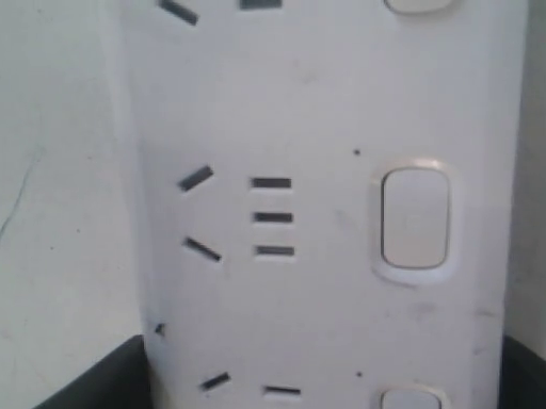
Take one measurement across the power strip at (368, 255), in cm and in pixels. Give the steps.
Real span ≈ 6.0 cm
Edge pixels: (138, 255), (507, 255)
Span in pixels = 507 − 138 = 369 px
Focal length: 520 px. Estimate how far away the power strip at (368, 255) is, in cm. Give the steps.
Distance from the camera = focal length × real span / span in pixels = 520 × 6.0 / 369 = 8.5 cm
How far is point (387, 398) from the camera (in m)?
0.087
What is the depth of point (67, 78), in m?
0.115
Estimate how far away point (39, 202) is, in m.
0.126
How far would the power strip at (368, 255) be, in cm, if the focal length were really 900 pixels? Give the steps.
Distance from the camera = focal length × real span / span in pixels = 900 × 6.0 / 369 = 14.6 cm
